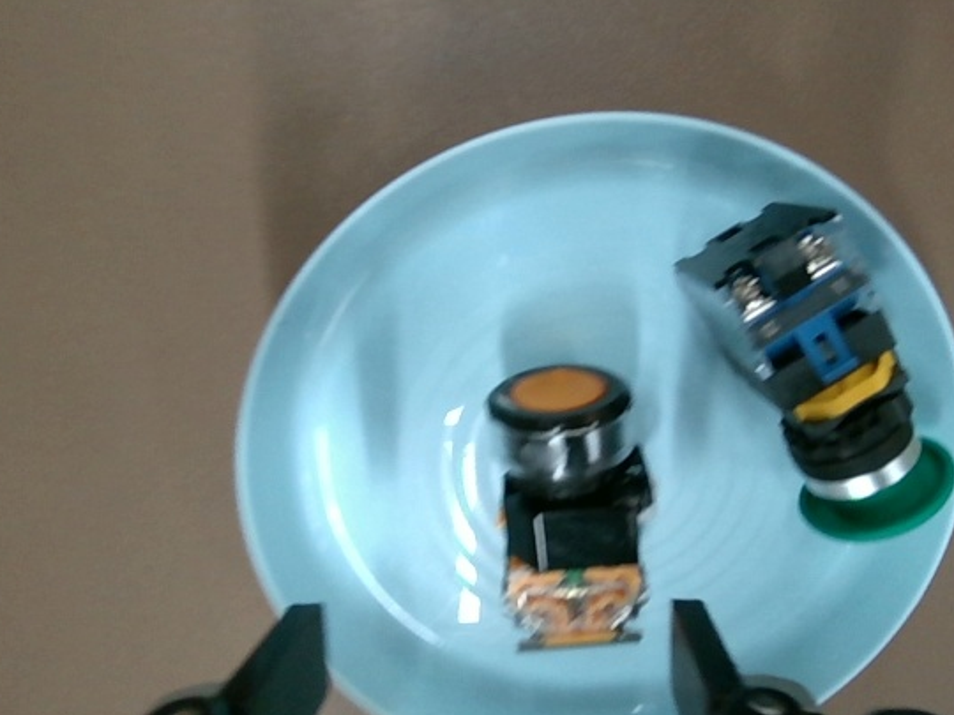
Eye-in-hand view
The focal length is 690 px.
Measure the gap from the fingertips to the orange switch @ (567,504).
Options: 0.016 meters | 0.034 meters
0.034 meters
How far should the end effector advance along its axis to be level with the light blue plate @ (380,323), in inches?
0.6 inches.
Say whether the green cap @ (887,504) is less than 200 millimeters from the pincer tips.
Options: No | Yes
Yes
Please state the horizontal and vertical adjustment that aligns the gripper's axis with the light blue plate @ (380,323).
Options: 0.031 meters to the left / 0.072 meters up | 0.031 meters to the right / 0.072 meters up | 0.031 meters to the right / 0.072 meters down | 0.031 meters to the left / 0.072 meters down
0.031 meters to the left / 0.072 meters up
